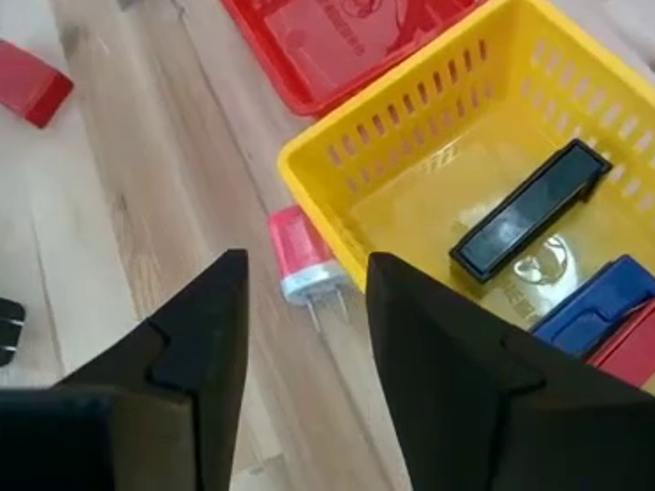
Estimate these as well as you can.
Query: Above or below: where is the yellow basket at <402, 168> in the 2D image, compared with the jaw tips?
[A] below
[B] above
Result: [B] above
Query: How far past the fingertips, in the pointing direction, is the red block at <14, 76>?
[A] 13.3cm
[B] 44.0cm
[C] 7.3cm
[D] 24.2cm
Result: [D] 24.2cm
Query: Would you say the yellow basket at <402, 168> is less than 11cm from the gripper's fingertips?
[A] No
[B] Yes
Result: [A] No
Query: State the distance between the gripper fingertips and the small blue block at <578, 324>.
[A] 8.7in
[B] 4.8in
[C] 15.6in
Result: [B] 4.8in
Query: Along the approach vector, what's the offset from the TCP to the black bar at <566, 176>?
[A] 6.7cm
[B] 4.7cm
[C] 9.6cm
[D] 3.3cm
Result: [C] 9.6cm
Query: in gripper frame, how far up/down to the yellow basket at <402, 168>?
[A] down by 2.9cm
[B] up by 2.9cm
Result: [A] down by 2.9cm
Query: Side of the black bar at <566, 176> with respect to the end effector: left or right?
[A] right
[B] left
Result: [A] right
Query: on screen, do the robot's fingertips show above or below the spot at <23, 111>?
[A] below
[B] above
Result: [A] below
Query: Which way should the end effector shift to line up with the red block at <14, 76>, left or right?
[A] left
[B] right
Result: [A] left
